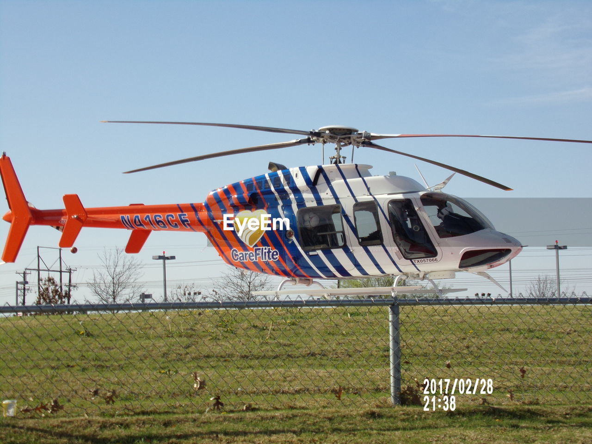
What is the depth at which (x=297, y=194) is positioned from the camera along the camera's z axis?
13062 millimetres

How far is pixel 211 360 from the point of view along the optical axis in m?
9.40

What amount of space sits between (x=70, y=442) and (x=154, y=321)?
25.2 feet

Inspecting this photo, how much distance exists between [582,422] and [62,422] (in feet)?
16.4

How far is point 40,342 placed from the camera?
902 centimetres

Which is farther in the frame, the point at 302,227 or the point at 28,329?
the point at 302,227

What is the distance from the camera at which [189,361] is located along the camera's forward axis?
9.37 metres

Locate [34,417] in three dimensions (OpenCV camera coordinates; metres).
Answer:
(-2.53, 1.89, 5.53)

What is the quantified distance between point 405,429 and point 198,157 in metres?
8.60

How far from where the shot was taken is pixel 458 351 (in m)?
9.61

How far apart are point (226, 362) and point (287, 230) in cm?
446

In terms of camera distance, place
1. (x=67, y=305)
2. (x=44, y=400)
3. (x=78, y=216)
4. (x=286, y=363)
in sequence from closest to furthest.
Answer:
(x=67, y=305) → (x=44, y=400) → (x=286, y=363) → (x=78, y=216)

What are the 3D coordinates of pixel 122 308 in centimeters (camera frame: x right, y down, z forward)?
(-156, 78, 515)

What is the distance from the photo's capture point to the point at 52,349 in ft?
28.8

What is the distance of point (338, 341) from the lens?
10367 mm

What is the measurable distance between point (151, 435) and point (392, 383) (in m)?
2.42

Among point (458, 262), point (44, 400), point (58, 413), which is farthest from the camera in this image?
point (458, 262)

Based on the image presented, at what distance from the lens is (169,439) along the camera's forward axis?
5.01 meters

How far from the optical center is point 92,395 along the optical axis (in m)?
6.36

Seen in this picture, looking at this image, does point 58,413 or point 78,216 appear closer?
point 58,413

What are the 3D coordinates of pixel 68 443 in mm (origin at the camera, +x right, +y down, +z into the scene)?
(-1948, 1897, 4883)

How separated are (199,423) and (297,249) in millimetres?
7772

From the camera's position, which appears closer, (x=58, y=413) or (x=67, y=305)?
(x=67, y=305)
